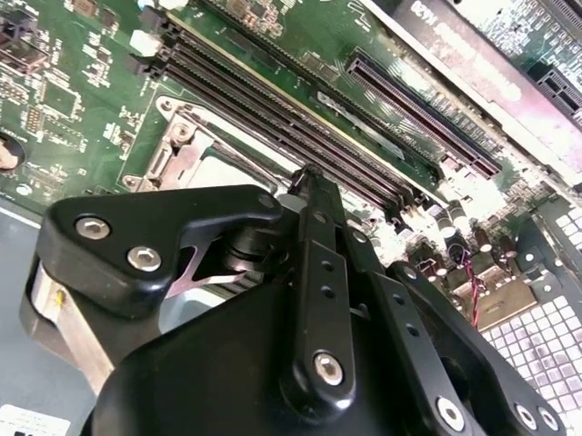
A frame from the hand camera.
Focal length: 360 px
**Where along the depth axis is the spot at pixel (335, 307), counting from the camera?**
0.080 m

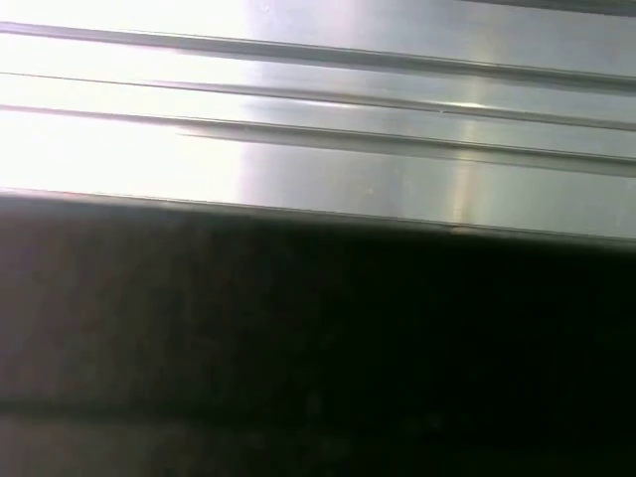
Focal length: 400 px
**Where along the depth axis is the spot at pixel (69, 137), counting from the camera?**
0.185 m

